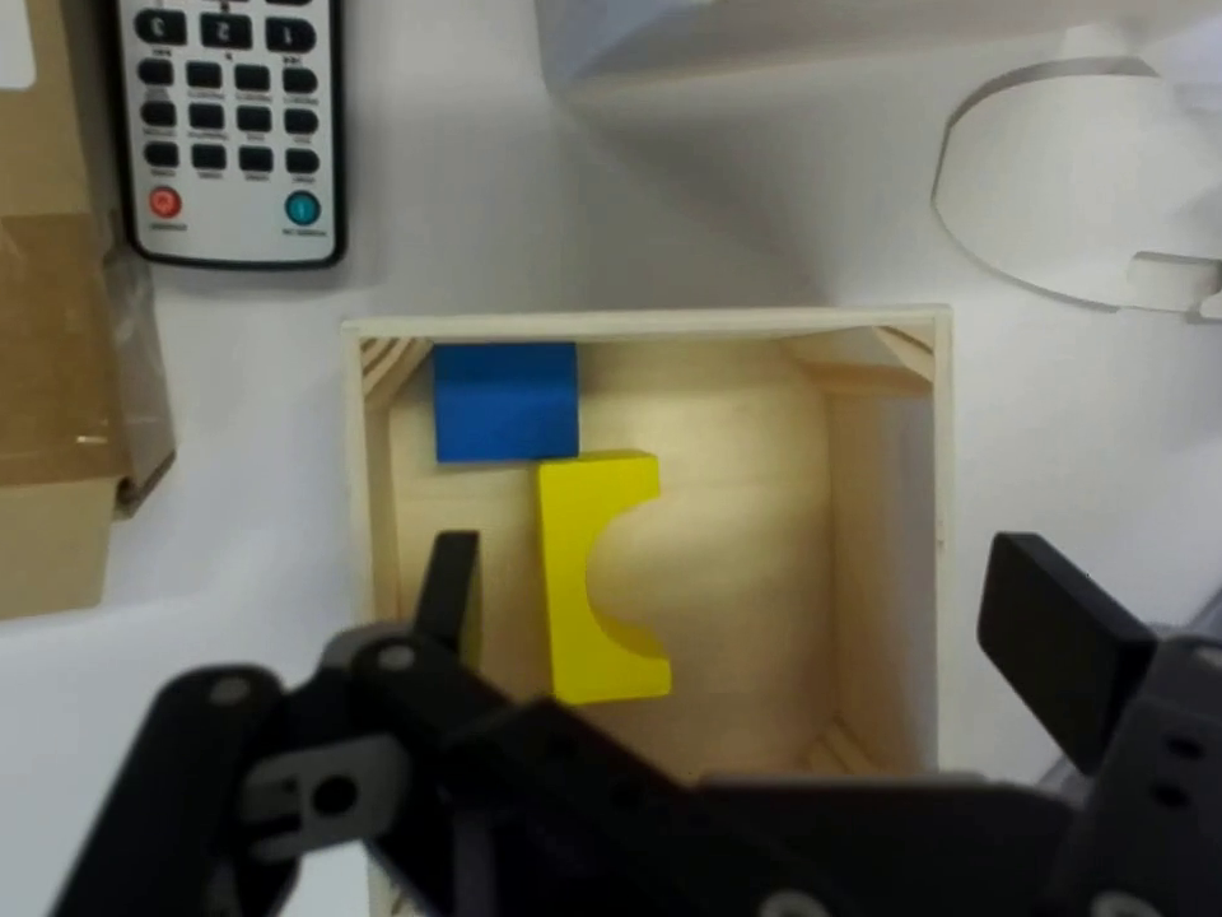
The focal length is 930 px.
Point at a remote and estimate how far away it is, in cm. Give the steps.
Position in the image: (233, 127)
Endpoints: (121, 133), (336, 133)
Apparent size = 336 - 121 = 215 px
True size ~ 4.7 cm
Distance = focal length * true size / apparent size = 930 * 4.7 / 215 = 20.3 cm
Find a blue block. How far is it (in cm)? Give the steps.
Position in the image: (507, 401)
Endpoints: (433, 405), (578, 401)
Apparent size = sqrt((578 - 433)**2 + (405 - 401)**2) = 145 px
True size ~ 3.6 cm
Distance = focal length * true size / apparent size = 930 * 3.6 / 145 = 23.1 cm
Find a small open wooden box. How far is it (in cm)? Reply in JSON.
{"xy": [931, 516], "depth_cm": 21.2}
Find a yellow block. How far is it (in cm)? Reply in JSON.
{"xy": [565, 573], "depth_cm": 23.1}
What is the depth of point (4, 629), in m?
0.26
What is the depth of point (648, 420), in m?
0.26
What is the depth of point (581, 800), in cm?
8.4
